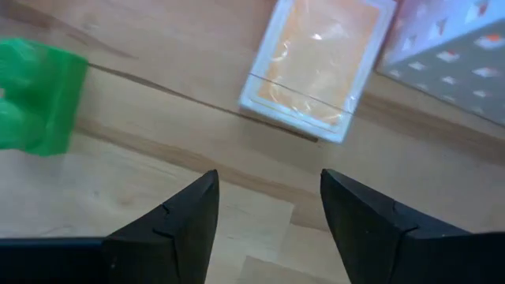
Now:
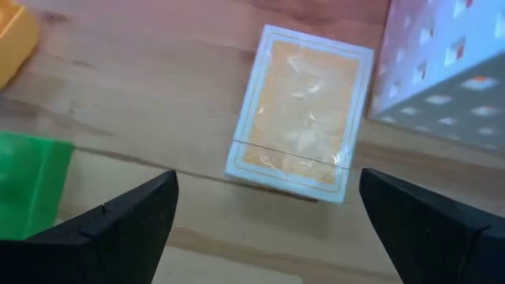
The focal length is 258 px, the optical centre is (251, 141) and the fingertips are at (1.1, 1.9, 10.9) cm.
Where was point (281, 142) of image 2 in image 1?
[295, 82]
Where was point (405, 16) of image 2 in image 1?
out of view
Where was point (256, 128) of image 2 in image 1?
[273, 65]
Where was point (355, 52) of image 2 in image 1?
[378, 2]
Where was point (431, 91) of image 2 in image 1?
[442, 47]
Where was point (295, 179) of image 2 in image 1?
[302, 117]
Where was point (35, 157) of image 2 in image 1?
[55, 68]
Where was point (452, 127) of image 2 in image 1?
[451, 87]
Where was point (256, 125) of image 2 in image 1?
[273, 62]
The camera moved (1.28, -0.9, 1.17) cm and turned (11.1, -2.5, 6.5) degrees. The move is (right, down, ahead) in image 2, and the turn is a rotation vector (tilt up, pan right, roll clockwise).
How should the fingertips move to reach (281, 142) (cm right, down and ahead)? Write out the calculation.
Same point in image 1: (295, 82)
Lens distortion: small
Without the rotation = (295, 82) rotated by (-11.1, 2.5, -6.5) degrees = (301, 128)
Parallax in x = 301 - 281 = 20 px
Pixels from centre = 301 - 251 = 50 px
Depth = (focal length * move right - pixels from centre * move ahead) / parallax = (258 * 1.28 - 50 * 1.17) / 20 = (330.24 - 58.5) / 20 = 271.74 / 20 = 13.6 cm
Right of the camera = (x - centre x) * depth / focal length = (281 - 251) * 13.6 / 258 = 1.6 cm
Down from the camera = (y - centre y) * depth / focal length = (142 - 141) * 13.6 / 258 = 0.1 cm
Offset = (right, down, depth) - fingertips = (1.6, 0.1, 13.6) - (1.1, 1.9, 10.9) = (0.5, -1.8, 2.7) cm
Would closing now pinch that exact spot? no
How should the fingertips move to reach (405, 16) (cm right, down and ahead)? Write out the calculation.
Same point in image 1: out of view, so can't triangulate
Estimated depth ≈ 14.0 cm
Right of the camera ≈ 8.5 cm
Down from the camera ≈ -6.9 cm
Offset = (right, down, depth) - fingertips = (8.5, -6.9, 14.0) - (1.1, 1.9, 10.9) = (7.4, -8.8, 3.1) cm
Would closing now pinch that exact spot? no
